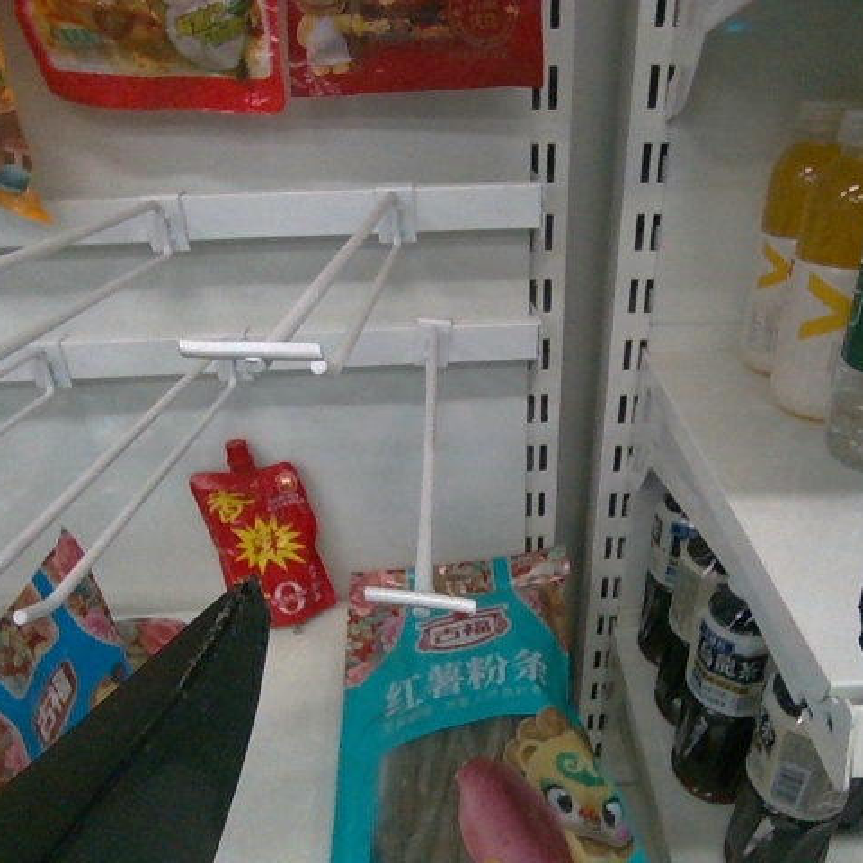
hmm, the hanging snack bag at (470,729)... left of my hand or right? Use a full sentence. In this image, the hanging snack bag at (470,729) sits on the gripper's left.
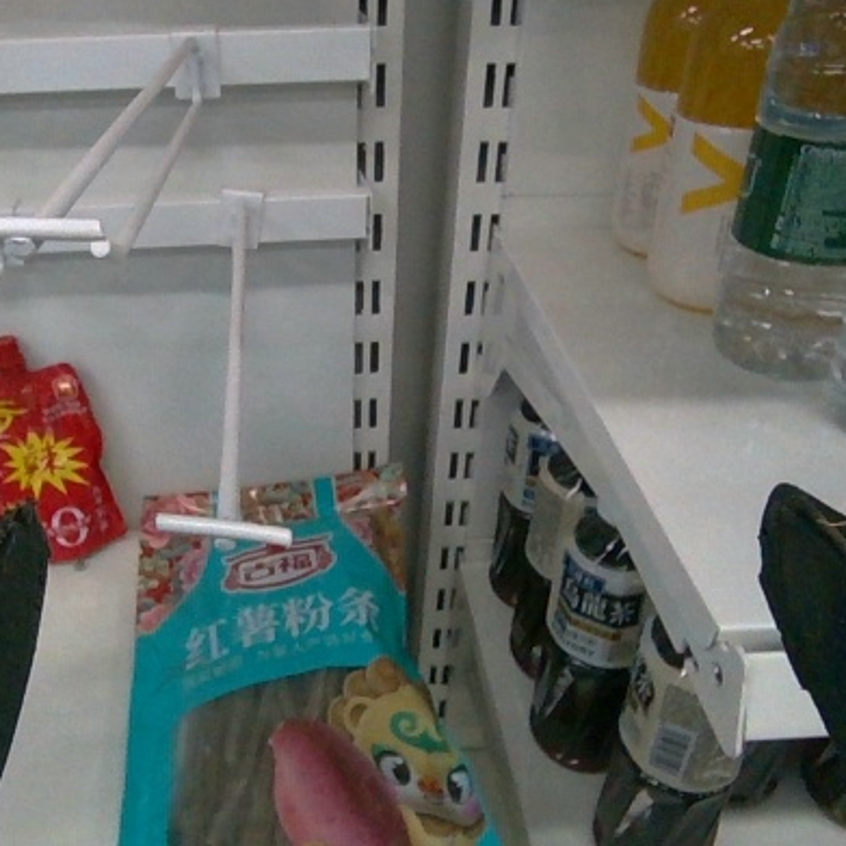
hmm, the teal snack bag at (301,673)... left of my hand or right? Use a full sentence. In this image, the teal snack bag at (301,673) sits on the gripper's left.
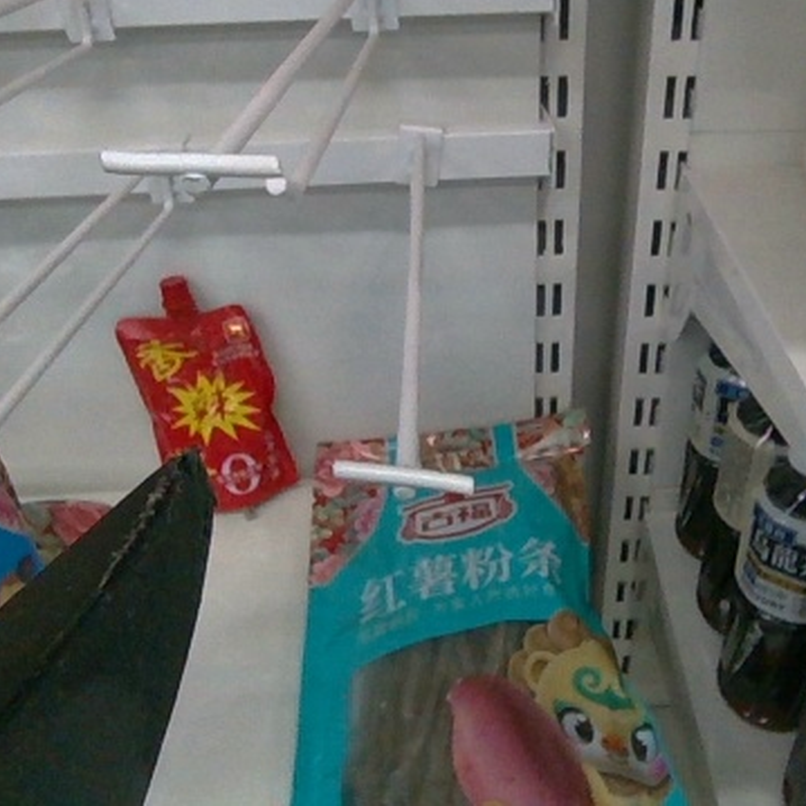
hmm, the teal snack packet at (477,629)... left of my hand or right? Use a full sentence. In this image, the teal snack packet at (477,629) sits on the gripper's left.
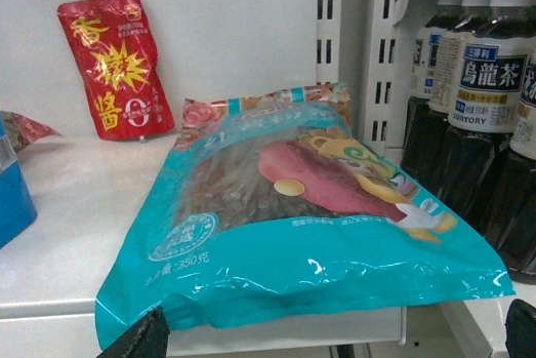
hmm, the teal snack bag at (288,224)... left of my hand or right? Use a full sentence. In this image, the teal snack bag at (288,224) sits on the gripper's left.
